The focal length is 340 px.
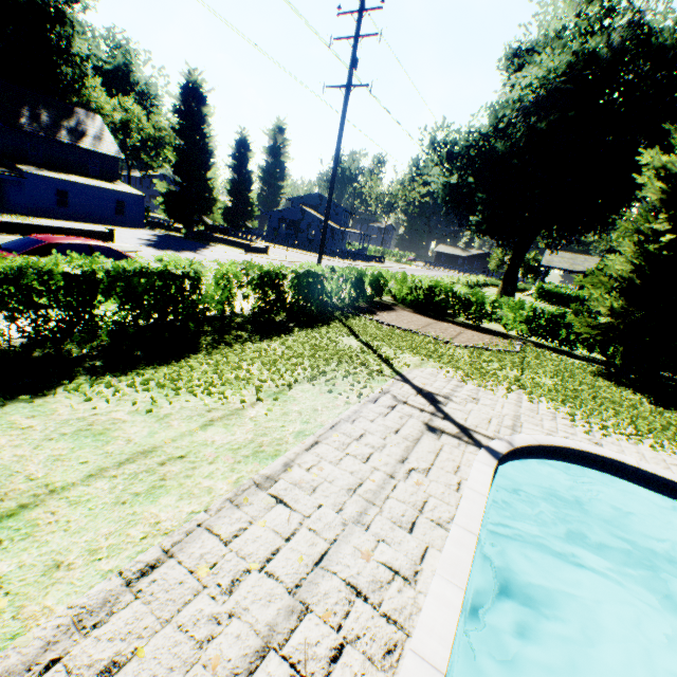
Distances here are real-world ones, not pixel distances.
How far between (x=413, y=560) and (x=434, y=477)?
1566 mm

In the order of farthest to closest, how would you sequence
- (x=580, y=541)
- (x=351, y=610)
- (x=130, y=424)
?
1. (x=580, y=541)
2. (x=130, y=424)
3. (x=351, y=610)

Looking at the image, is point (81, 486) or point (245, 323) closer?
point (81, 486)

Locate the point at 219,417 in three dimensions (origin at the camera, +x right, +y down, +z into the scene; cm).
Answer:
(-193, 128, 548)

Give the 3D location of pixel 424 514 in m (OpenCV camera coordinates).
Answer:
(1.09, 2.22, 4.27)

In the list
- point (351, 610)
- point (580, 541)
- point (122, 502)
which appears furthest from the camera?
point (580, 541)

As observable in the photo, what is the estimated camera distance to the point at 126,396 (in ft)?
18.3

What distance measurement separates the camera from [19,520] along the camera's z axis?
3229mm

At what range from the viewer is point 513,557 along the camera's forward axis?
298 inches

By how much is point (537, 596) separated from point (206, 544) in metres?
7.05

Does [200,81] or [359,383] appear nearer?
[359,383]

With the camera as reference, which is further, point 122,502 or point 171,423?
point 171,423

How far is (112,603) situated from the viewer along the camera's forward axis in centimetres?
272

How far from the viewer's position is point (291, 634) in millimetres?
2744

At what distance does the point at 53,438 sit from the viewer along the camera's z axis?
4348mm

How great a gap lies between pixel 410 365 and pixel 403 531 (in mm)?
6120

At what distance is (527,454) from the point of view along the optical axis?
262 inches

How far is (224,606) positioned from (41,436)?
3372 mm

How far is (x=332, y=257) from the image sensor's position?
4784cm

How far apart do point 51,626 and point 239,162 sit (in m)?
60.2

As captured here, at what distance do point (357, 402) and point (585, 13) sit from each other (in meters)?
29.8

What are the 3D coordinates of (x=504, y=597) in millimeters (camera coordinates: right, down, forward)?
(3259, 5092, 6664)

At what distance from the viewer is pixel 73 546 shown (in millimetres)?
3096
